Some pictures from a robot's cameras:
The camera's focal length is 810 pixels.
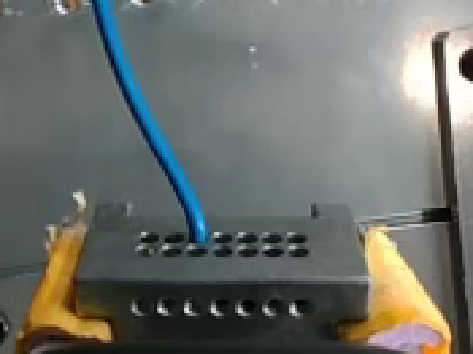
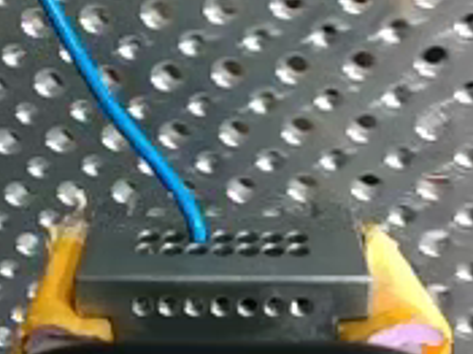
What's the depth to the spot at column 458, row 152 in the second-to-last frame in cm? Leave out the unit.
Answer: 22.2
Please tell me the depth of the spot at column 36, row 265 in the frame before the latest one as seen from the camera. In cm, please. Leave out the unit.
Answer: 22.1
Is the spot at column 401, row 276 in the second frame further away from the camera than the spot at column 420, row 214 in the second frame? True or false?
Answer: False
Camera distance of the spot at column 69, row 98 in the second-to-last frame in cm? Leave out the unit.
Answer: 21.5
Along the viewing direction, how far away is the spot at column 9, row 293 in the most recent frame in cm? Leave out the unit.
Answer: 30.1
